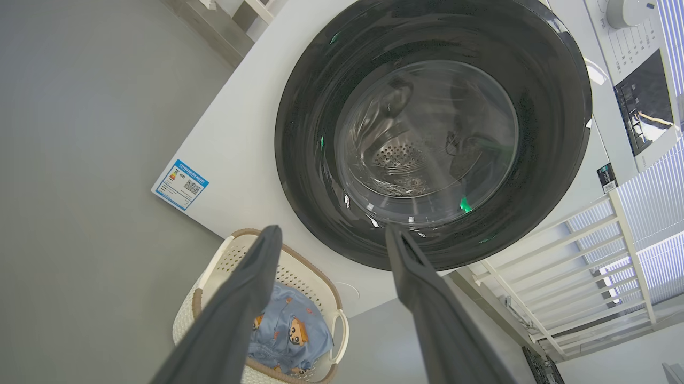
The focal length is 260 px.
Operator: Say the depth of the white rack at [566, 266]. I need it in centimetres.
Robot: Around 178.4 cm.
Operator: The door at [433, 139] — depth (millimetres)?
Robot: Roughly 465 mm from the viewpoint.
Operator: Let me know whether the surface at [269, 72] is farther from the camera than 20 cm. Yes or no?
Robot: Yes
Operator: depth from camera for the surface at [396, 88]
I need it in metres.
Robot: I'd estimate 0.403 m.
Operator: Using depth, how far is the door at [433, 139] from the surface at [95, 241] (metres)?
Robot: Around 0.590 m, point to point.
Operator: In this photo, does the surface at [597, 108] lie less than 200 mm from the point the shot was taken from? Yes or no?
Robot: No
